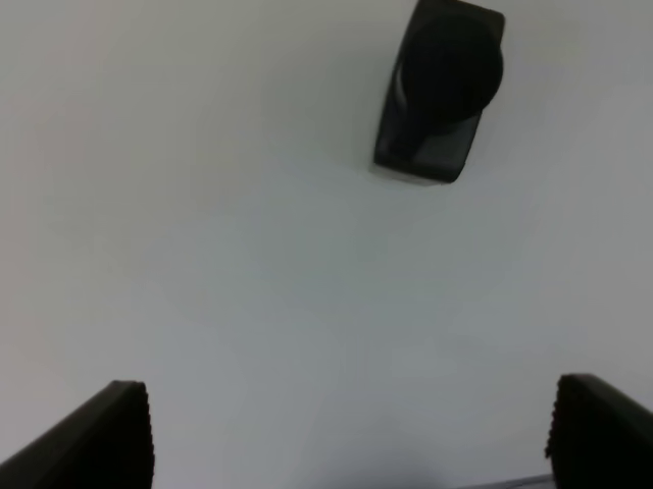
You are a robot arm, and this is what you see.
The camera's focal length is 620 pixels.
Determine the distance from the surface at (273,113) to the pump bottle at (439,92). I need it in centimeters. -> The distance is about 15.5 centimeters.
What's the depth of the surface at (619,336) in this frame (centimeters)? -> 34.7 centimeters from the camera.
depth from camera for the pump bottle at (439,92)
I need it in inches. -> It's about 8.0 inches away.
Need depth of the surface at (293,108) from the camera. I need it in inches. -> 13.4 inches from the camera.
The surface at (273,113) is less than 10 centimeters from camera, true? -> no
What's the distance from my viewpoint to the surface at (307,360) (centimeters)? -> Around 35.5 centimeters.
